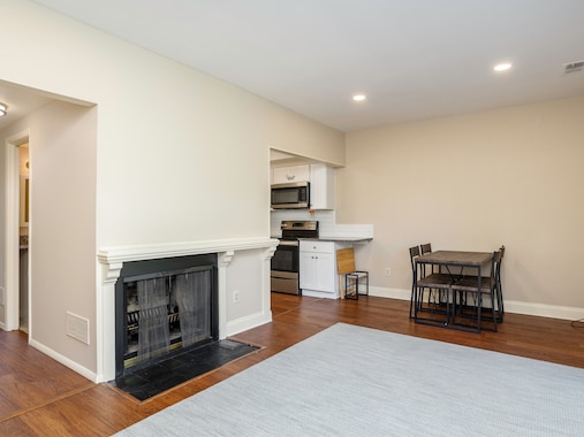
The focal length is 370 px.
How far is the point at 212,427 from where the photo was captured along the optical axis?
2.05 m

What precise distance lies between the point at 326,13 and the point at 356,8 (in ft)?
0.64

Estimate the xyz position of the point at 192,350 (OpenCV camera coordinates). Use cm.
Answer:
(-88, 117, 323)

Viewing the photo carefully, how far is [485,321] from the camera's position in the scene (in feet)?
13.8

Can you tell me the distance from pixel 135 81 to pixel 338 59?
166 centimetres

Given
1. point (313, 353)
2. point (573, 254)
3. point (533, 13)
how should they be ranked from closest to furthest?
point (533, 13) < point (313, 353) < point (573, 254)

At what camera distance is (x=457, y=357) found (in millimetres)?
3092

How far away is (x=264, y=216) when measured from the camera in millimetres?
4085

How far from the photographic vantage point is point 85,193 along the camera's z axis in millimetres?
2673

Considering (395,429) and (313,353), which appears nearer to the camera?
(395,429)

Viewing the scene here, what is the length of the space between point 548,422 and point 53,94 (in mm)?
3612

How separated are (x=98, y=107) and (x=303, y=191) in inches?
137

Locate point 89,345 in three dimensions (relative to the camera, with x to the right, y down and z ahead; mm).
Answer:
(-1501, 942, 2679)

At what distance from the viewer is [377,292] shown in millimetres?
5483

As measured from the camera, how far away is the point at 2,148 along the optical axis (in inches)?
157

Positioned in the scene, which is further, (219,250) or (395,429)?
(219,250)

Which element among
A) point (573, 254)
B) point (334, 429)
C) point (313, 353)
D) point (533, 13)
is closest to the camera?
point (334, 429)

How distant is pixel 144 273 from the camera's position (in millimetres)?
2895

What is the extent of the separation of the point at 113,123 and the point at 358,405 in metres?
2.58

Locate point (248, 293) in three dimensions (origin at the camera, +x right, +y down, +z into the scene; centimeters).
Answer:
(-47, 81, 390)

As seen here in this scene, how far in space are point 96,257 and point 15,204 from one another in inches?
84.0

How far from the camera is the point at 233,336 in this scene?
11.9 feet

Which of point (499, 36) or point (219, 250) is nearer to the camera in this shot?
point (499, 36)
